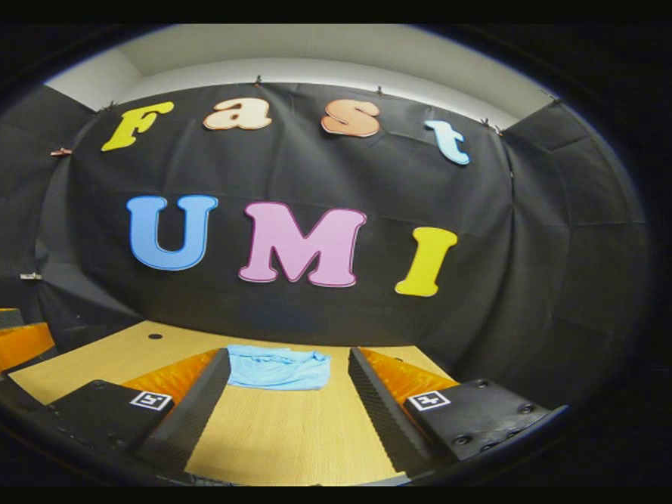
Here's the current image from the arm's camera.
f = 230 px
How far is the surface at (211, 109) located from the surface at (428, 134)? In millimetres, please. Approximately 766mm.
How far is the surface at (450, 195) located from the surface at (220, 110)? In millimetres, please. Approximately 860mm.
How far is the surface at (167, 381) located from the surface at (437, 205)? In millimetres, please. Approximately 836mm.
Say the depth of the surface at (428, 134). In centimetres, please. About 66.9cm from the camera.
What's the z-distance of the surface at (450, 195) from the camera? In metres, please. Looks like 0.728m.
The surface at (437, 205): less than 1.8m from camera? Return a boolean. True
